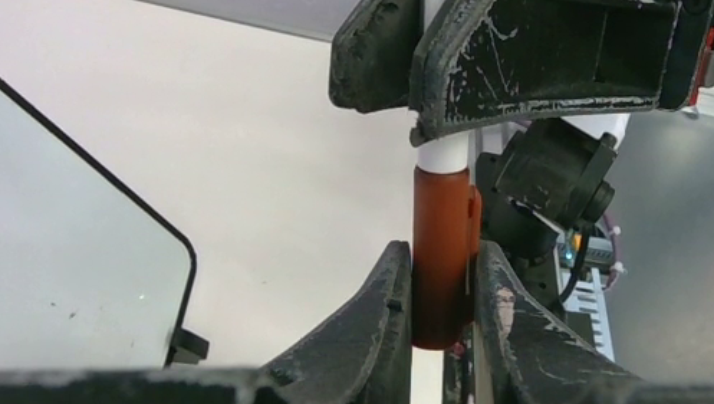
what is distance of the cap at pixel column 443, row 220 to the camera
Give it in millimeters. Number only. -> 120
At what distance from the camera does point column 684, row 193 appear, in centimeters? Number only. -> 64.0
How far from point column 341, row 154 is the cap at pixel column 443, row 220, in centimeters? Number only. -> 48.2
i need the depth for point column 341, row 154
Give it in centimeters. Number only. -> 59.9
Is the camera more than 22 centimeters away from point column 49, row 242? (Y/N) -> Y
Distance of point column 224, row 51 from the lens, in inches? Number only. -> 26.0
